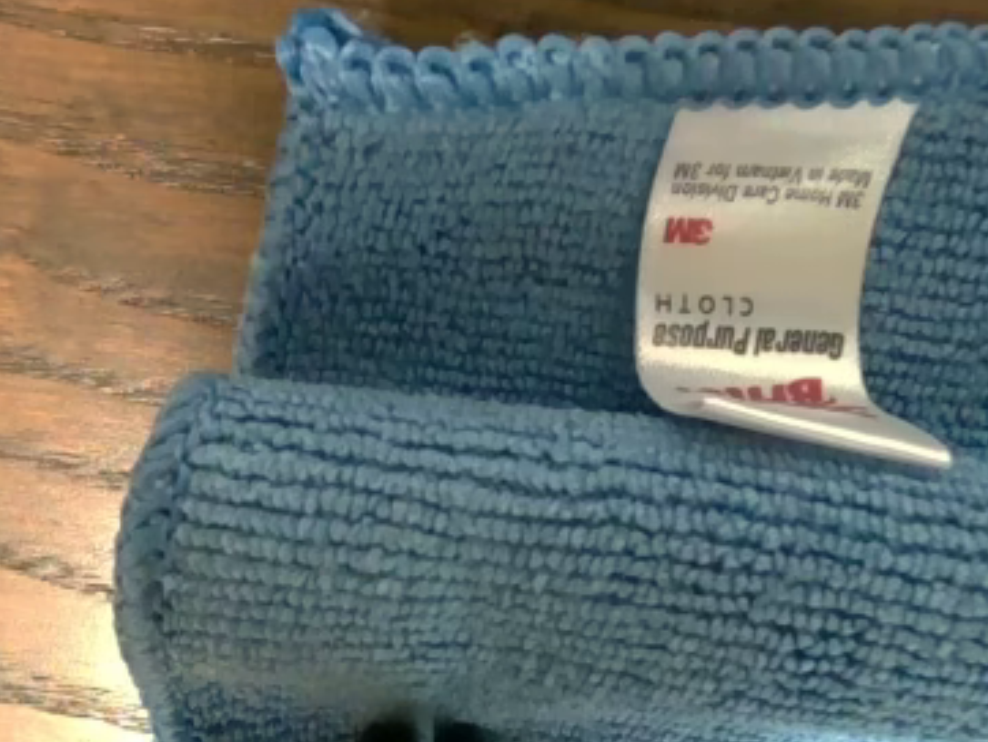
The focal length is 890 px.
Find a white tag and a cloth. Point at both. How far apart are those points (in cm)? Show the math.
White tag: pixel (776, 268), depth ≈ 7.8 cm
Cloth: pixel (680, 702), depth ≈ 8.1 cm
Gap in the image plane ≈ 4.0 cm
Depth gap = 8.1 − 7.8 = 0.3 cm
Straight-line distance = √(gap in the image plane² + depth gap²) = √(4.0² + 0.3²) = 4.0 cm
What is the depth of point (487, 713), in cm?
8.8
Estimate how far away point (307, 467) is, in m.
0.080
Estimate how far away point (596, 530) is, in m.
0.077
